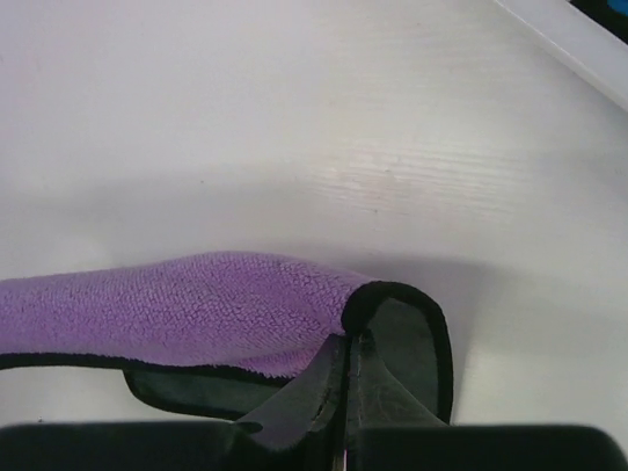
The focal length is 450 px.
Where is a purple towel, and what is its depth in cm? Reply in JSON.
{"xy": [256, 312], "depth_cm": 15.7}
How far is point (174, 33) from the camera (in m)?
0.33
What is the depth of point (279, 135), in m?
0.31
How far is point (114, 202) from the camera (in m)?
0.38
